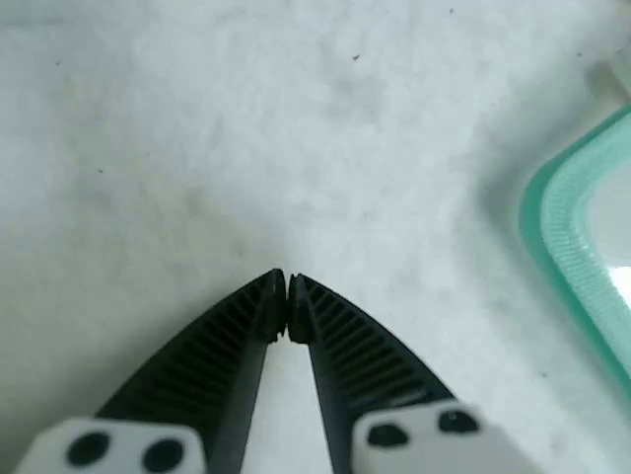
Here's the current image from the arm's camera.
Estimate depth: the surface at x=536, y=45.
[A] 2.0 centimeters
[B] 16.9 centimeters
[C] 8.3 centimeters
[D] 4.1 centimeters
B
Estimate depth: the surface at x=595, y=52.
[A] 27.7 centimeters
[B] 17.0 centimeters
B
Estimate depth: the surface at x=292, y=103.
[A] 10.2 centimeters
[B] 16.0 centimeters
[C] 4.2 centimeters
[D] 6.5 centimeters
B
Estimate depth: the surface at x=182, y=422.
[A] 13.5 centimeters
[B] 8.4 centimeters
B
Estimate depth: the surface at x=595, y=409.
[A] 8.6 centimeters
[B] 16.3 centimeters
B
